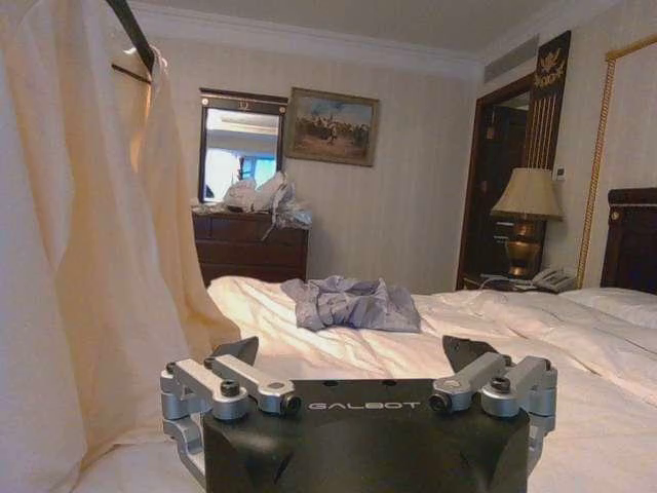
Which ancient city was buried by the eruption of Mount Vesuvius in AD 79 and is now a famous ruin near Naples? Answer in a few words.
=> Pompeii
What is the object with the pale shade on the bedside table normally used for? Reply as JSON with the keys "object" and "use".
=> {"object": "lamp", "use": "lighting the room"}
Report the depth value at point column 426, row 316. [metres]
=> 1.50 m.
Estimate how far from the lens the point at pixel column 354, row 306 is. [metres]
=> 1.25 m.
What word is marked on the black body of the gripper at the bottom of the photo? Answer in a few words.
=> The word GALBOT
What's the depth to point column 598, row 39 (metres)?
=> 2.46 m.
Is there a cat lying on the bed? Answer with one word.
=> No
